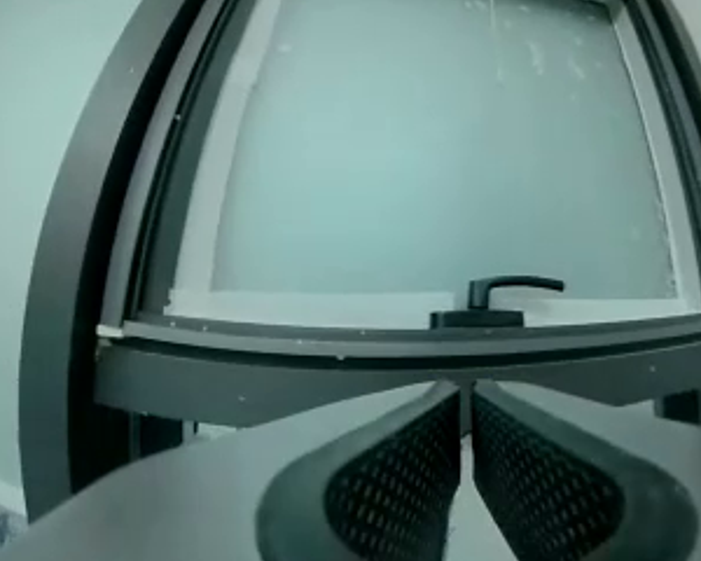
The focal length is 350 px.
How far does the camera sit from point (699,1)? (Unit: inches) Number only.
12.7
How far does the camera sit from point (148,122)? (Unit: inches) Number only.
16.0
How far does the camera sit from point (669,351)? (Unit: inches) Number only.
13.6
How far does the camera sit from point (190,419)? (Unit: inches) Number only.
14.5
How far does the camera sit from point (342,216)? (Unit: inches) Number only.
18.4
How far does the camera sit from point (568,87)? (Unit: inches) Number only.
19.1
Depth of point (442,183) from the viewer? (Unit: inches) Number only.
18.4
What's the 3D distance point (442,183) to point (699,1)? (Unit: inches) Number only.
26.5
